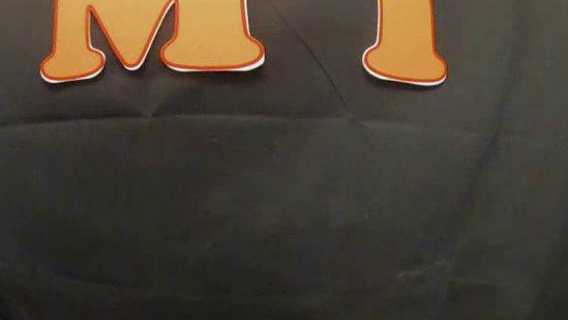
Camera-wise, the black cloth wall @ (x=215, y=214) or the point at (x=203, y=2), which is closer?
point at (x=203, y=2)
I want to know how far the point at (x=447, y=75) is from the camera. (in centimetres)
53.7
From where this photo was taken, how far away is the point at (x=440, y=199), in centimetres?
59.9
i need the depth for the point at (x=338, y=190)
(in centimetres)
57.4
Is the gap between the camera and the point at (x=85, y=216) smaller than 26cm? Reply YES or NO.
NO
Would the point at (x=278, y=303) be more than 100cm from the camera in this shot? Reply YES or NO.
NO
